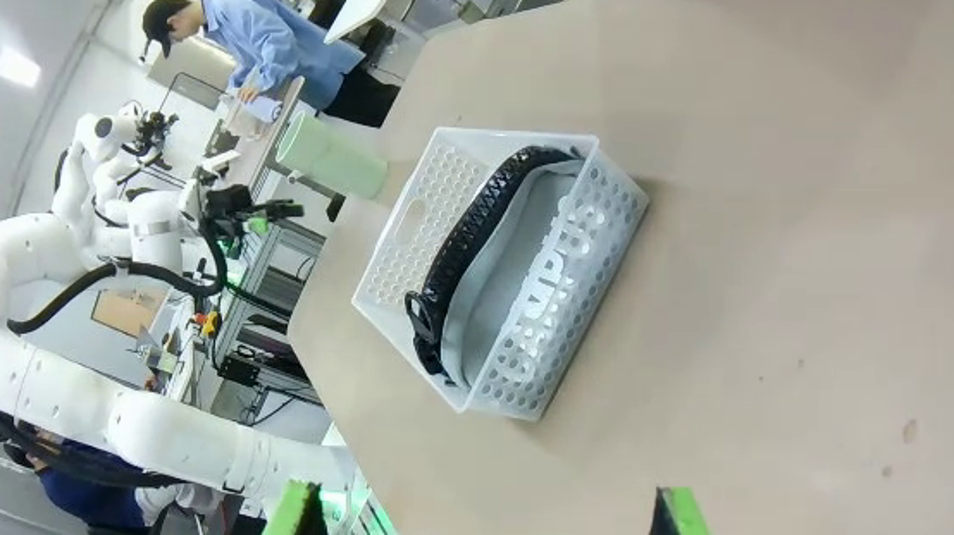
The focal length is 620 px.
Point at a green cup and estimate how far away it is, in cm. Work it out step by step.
Location: (315, 152)
Opposite edges: (319, 183), (345, 139)
Size in the image = √((345 - 319)² + (183 - 139)²) = 51 px
True size ≈ 7.8 cm
Depth = focal length × true size / size in the image = 620 × 7.8 / 51 = 94.8 cm
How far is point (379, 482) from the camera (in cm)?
63.0
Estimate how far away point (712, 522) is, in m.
0.313
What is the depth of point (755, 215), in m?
0.363
